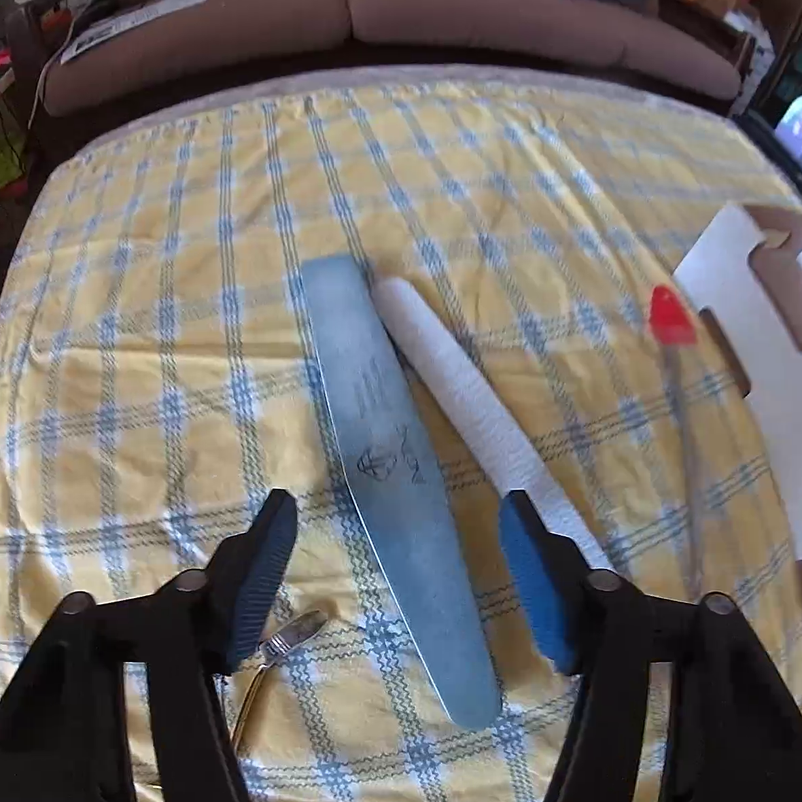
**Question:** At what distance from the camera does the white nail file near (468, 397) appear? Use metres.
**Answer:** 0.147 m, roughly.

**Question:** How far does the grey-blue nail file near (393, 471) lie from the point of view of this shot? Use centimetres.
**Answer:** It's 12.8 cm away.

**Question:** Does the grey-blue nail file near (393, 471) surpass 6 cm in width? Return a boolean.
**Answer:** False

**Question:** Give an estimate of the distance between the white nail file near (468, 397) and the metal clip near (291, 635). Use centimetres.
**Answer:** Just about 10.1 cm.

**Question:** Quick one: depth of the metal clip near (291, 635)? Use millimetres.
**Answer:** It's about 114 mm away.

